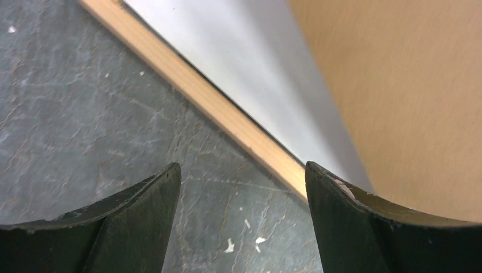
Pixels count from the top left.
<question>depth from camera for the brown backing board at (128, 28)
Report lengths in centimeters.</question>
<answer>18.1 cm</answer>
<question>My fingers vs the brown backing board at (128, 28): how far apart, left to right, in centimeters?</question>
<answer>left by 8.4 cm</answer>
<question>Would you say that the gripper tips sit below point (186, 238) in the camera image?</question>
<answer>no</answer>
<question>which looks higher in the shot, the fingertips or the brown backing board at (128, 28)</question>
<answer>the brown backing board at (128, 28)</answer>
